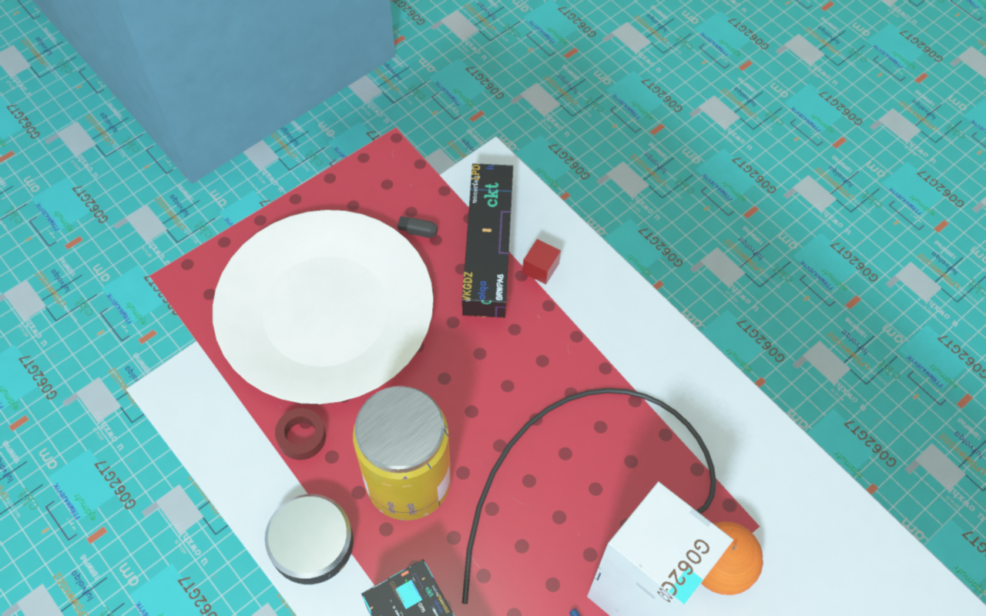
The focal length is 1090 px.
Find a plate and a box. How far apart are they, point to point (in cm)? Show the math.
Plate: pixel (323, 306), depth ≈ 122.3 cm
Box: pixel (487, 241), depth ≈ 122.6 cm
Difference across the image ≈ 20.0 cm
Depth difference = 122.6 − 122.3 = 0.3 cm
Distance = √(difference across the image² + depth difference²) = √(20.0² + 0.3²) = 20.0 cm
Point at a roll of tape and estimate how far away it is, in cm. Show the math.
Pixel: (293, 420)
Opposite edges: (292, 409), (308, 458)
Apparent size = √((308 − 292)² + (458 − 409)²) = 52 px
Real size ≈ 5.6 cm
Distance from the camera = focal length × real size ÷ apparent size = 1090 × 5.6 ÷ 52 = 117.4 cm
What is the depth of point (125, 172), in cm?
235.8
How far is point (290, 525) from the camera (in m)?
1.07
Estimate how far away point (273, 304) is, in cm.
122.3
